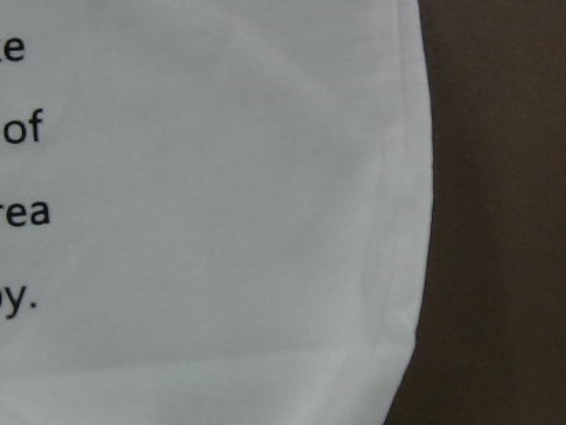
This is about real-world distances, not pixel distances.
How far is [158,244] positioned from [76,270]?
0.024m

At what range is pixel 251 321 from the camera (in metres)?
0.172

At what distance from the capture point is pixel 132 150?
170mm

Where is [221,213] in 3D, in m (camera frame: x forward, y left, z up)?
(0.171, 0.017, 0.000)

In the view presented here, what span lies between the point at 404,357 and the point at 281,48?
8.9cm

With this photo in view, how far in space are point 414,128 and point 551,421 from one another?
0.089 m

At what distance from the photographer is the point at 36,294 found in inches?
6.69

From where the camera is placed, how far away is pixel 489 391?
0.585ft

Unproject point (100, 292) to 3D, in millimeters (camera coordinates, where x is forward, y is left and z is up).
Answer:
(170, 50, -22)

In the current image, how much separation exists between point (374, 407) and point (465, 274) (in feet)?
0.143

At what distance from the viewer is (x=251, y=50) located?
6.73 inches

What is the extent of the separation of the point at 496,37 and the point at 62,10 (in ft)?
0.390

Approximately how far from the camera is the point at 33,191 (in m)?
0.169

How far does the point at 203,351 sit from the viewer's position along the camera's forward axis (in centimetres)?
17.2

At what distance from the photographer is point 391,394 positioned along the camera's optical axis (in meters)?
0.172

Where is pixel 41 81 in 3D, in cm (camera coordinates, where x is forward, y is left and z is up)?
(16.9, 6.6, 3.6)

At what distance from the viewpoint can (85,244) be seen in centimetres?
17.0

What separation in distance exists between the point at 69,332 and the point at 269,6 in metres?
0.104
